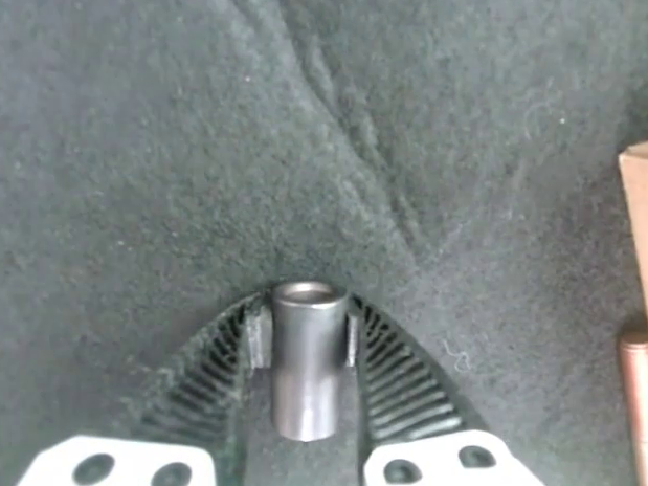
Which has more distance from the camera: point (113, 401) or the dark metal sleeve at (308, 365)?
point (113, 401)

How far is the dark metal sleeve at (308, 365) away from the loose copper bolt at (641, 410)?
12.1 centimeters

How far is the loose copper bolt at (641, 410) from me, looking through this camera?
16.1 centimeters

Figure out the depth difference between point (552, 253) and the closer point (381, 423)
5.8 centimeters

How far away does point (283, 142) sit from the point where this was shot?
13.3 centimeters

